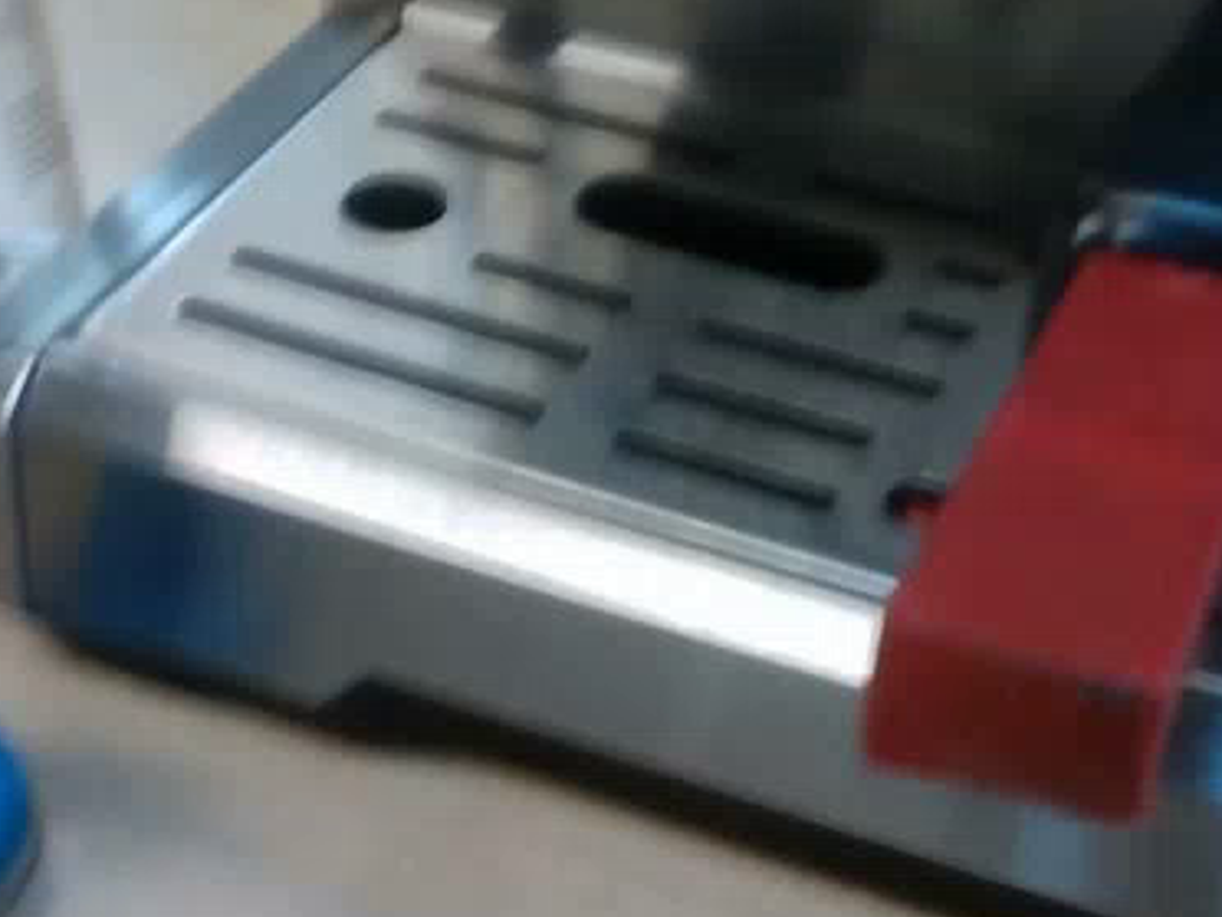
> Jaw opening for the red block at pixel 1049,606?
21 mm
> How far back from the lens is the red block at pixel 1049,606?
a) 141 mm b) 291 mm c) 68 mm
a)
